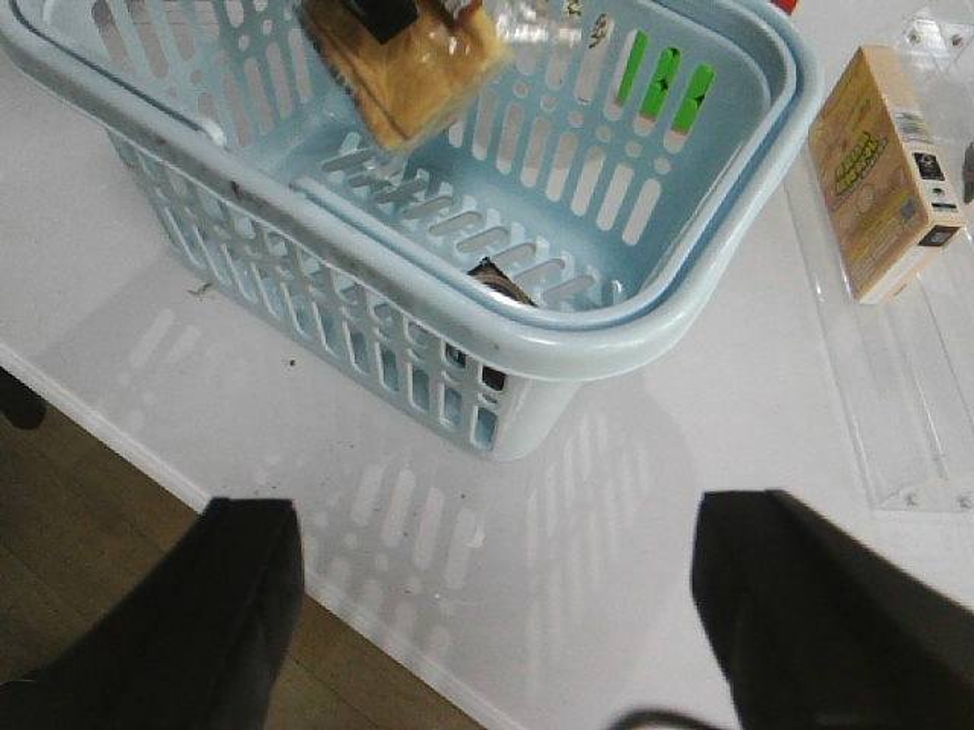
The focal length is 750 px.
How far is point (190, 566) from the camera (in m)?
0.091
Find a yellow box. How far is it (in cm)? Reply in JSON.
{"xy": [891, 198], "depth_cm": 46.3}
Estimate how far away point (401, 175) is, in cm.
50.9
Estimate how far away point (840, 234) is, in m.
0.514
